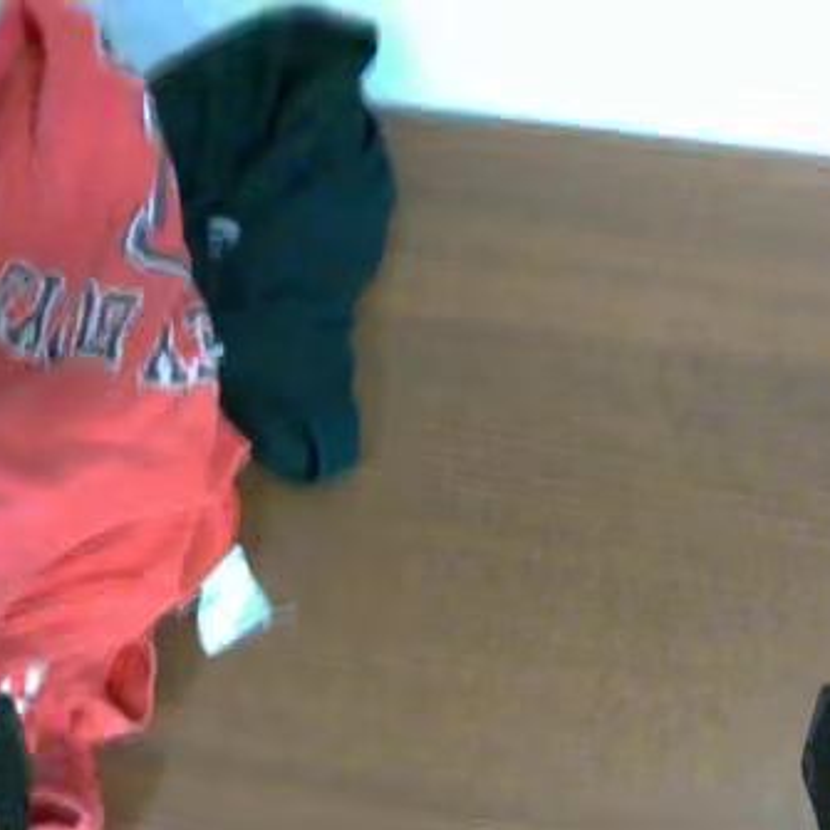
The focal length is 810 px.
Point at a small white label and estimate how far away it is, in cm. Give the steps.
Pixel: (236, 608)
Edges: (210, 573), (243, 637)
Span in the image = √((243 - 210)² + (637 - 573)²) = 72 px
Physical span ≈ 3.2 cm
Depth = focal length · physical span / span in the image = 810 · 3.2 / 72 = 36.0 cm
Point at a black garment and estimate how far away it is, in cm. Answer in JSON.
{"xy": [268, 125], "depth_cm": 42.4}
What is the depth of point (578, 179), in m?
0.47
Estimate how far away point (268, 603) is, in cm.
36.8
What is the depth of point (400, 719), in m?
0.35
